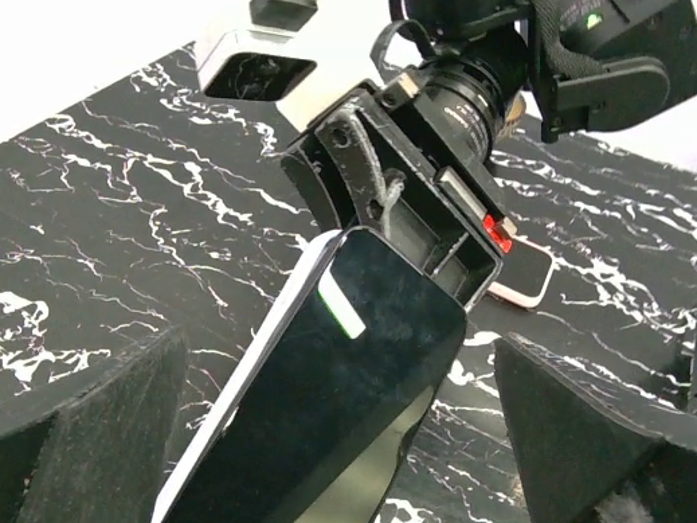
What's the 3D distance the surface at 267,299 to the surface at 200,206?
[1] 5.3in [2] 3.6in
[1] 5.3in
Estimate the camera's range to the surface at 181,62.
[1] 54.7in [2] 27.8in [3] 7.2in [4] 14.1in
[2] 27.8in
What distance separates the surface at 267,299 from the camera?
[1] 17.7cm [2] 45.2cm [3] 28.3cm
[2] 45.2cm
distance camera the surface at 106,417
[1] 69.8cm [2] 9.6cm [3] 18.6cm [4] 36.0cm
[2] 9.6cm
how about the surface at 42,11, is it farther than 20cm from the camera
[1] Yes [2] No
[1] Yes
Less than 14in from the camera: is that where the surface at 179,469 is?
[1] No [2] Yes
[2] Yes
